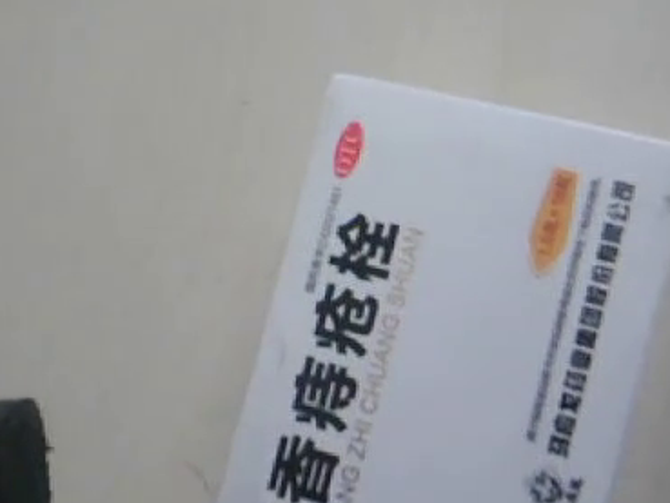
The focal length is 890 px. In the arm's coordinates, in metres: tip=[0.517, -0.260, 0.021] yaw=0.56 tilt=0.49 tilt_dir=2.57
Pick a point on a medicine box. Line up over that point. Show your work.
Medicine box: pixel (442, 438)
Spot straight below the gripper: (427, 458)
Gap right in the image ≈ 0.002 m
Gap up in the image ≈ 0.003 m
Image right, in the arm's axes = (cos(yaw), sin(yaw)) = (cos(0.56), sin(0.56)) = (0.847, 0.531)
Image up, in the arm's axes = (-sin(yaw), cos(yaw)) = (-0.531, 0.847)
Move = gap right · image right + gap up · image up = 0.002 · (0.847, 0.531) + 0.003 · (-0.531, 0.847) = (0.000, 0.004) m
Target = tip + move = (0.517, -0.260) + (0.000, 0.004) = (0.517, -0.256) m
Length of the move = √(0.000² + 0.004²) = 0.004 m
Lined up already (within 0.02 m)? 0.004 < 0.02, so yes
